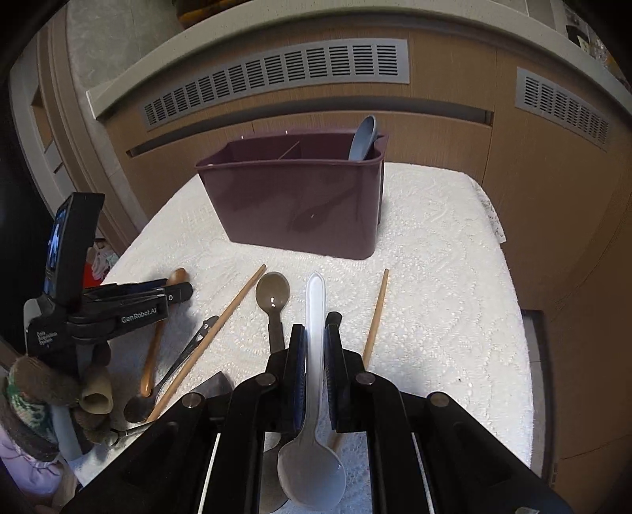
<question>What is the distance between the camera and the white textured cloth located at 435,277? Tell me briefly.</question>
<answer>The depth is 21.1 centimetres.</answer>
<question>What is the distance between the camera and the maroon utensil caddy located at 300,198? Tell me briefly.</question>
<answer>The depth is 20.3 centimetres.</answer>
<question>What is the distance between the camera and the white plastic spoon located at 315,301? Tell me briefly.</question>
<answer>The depth is 14.6 centimetres.</answer>
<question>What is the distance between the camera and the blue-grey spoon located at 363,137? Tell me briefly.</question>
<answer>The depth is 20.4 centimetres.</answer>
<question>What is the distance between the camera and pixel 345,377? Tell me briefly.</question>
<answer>The depth is 8.7 centimetres.</answer>
